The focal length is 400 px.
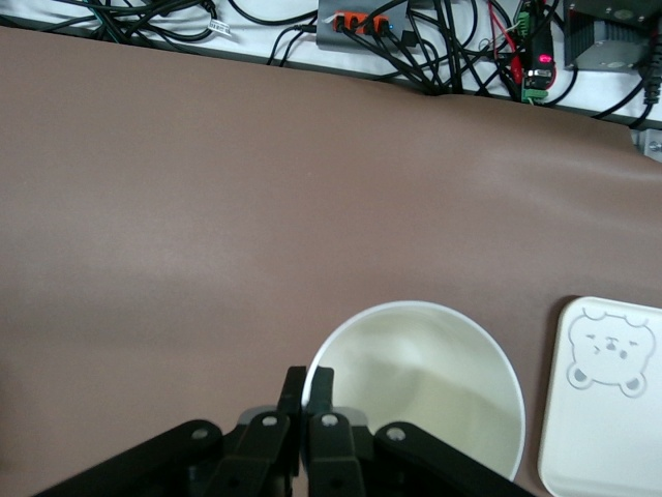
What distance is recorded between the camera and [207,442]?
0.357ft

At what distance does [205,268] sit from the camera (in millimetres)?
426

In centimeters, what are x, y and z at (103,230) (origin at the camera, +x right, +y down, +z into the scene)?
(-24.4, -2.4, 42.1)

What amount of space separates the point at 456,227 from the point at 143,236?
33.9 centimetres

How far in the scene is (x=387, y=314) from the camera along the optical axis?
0.595 ft

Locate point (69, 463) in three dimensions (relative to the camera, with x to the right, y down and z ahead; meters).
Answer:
(-0.272, 0.216, 0.409)

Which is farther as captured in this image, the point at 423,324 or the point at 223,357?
the point at 223,357

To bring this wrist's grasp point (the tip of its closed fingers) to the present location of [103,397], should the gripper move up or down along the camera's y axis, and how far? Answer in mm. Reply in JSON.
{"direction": "down", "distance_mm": 88}

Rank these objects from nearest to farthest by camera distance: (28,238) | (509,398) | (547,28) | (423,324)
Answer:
(509,398) → (423,324) → (28,238) → (547,28)

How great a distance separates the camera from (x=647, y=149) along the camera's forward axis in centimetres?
45.6

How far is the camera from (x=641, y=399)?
17.59 inches

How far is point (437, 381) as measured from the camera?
191 millimetres

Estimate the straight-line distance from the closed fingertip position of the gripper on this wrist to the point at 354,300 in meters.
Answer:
0.27

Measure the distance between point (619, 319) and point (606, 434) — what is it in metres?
0.13

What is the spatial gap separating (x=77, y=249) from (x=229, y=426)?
0.25 m

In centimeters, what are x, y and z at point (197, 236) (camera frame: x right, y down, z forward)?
(-14.6, -1.8, 42.7)

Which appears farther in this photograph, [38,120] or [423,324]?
[38,120]

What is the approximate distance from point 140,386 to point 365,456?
38.2cm

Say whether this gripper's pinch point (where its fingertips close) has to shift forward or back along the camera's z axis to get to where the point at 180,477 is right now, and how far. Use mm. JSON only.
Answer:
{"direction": "back", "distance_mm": 62}

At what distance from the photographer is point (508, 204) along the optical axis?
0.45 meters

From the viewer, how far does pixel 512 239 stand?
448 mm

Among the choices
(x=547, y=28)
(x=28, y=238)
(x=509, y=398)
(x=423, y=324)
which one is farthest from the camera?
(x=547, y=28)

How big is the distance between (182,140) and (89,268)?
16.7 cm

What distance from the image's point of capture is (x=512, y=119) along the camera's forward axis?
17.84 inches

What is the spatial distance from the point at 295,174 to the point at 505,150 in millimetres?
238

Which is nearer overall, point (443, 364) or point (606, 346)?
point (443, 364)

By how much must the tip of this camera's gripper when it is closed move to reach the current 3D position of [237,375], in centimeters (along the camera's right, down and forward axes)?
(-9.2, 6.7, 25.9)
